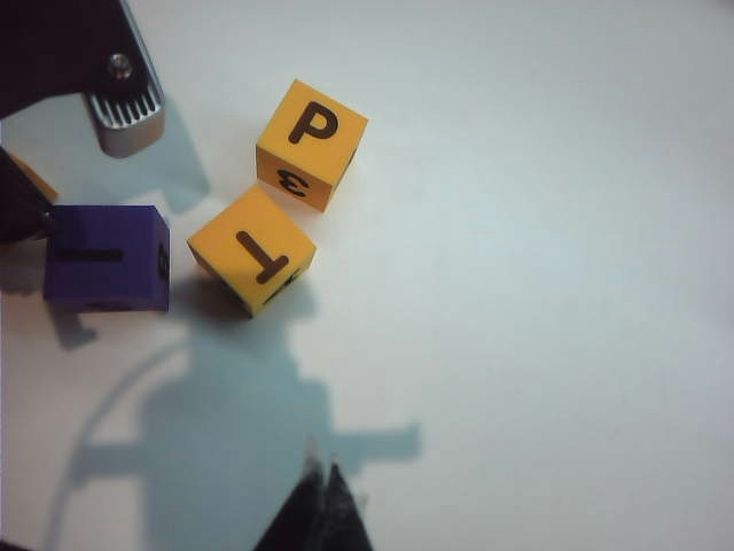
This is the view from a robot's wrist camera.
- If fog creeps into the image from the bottom edge, which of the purple block seen at (x=106, y=251) or the yellow block seen at (x=310, y=140) is swallowed first? Answer in JSON.
- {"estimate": "the purple block"}
- In 'from the camera, the yellow block seen at (x=310, y=140) is on the ___ of the purple block seen at (x=106, y=251)', which option is incorrect, right or left? Answer in JSON.
- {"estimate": "left"}
- Which side of the frame should the arm head for if it wants to avoid the purple block seen at (x=106, y=251): left or right? Answer in JSON.
- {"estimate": "right"}
